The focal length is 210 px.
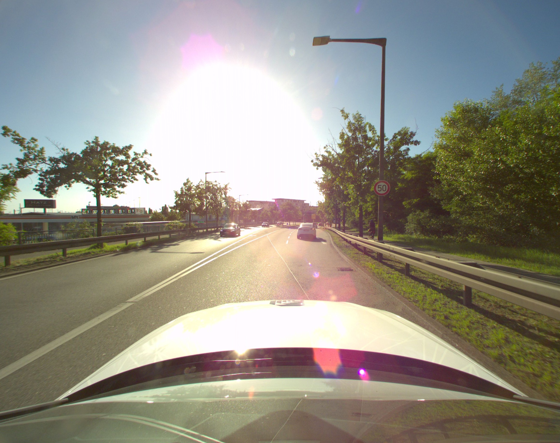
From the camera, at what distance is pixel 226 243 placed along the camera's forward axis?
1577 cm

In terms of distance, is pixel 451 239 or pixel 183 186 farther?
pixel 183 186

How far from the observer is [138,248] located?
12.5m

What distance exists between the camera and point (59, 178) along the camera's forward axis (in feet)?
35.3

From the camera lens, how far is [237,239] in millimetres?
19906

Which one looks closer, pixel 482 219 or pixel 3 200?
pixel 3 200

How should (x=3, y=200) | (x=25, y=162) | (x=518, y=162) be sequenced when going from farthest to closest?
(x=3, y=200) > (x=25, y=162) > (x=518, y=162)

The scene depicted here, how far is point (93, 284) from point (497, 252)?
529 inches

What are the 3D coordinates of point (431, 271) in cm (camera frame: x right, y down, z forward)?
(270, 92, 383)

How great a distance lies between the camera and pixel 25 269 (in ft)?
21.9

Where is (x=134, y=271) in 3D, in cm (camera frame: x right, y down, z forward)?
(-480, 161, 671)

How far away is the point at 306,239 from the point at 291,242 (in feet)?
14.4

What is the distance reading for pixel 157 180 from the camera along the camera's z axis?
13.8 m

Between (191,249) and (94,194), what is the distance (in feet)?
21.0

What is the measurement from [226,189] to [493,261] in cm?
3535

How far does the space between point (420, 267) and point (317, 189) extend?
69.1ft

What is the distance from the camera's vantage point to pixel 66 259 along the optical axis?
8150 mm

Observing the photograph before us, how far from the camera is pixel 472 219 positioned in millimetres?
12340

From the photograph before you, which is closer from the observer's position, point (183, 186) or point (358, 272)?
point (358, 272)

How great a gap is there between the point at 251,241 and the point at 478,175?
579 inches

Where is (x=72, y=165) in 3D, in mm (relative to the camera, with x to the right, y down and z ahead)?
(-10799, -2768, 10725)

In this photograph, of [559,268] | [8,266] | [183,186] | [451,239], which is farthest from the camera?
[183,186]

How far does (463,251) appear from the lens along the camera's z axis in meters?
9.39
